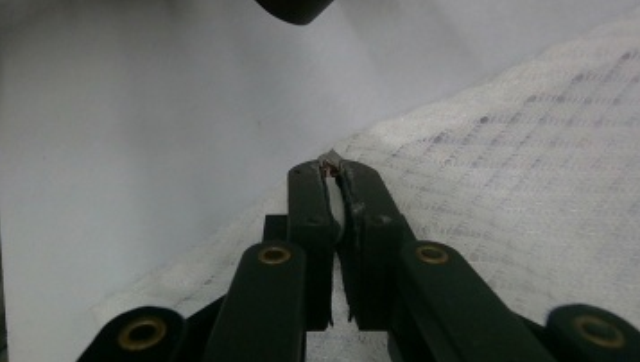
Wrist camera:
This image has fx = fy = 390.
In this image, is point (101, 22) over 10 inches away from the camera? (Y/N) N
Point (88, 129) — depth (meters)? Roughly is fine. approx. 0.15 meters
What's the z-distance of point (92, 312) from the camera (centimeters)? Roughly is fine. approx. 12 centimeters
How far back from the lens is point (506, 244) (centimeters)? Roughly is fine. approx. 10 centimeters
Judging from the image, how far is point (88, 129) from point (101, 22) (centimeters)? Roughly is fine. approx. 5 centimeters
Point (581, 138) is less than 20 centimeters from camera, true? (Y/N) Y
